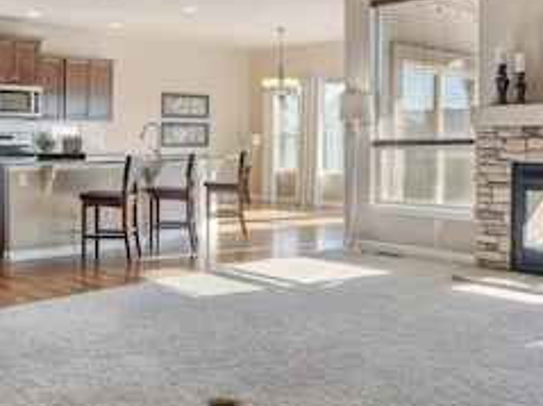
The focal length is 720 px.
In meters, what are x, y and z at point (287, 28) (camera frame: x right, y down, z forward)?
(0.22, -2.51, 10.03)

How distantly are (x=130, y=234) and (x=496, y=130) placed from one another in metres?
3.59

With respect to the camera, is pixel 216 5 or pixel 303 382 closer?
pixel 303 382

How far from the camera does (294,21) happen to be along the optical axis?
373 inches

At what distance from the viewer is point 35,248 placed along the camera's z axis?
6.68 meters

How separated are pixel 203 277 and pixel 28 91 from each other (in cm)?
512

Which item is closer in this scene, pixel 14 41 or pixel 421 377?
pixel 421 377

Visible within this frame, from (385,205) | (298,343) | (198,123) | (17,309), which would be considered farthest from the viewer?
(198,123)

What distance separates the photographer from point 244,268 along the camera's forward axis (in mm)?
6092

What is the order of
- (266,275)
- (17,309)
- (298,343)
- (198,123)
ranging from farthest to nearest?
(198,123)
(266,275)
(17,309)
(298,343)

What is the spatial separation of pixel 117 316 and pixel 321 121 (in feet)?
24.1

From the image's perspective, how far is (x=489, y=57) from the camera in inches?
237

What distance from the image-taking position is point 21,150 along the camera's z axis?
9539 mm

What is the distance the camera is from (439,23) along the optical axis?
21.2ft

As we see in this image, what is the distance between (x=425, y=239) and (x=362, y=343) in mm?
2972

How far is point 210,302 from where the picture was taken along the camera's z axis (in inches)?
189

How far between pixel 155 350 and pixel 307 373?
2.73ft

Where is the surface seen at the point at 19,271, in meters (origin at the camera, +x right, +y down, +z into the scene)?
(-2.13, 0.56, 6.03)

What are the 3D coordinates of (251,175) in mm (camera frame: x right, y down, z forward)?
(-371, -507, 12576)

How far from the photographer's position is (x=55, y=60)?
32.2 feet

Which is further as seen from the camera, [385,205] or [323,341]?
[385,205]

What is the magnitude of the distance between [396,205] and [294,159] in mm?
5134

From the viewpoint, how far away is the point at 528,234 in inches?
227
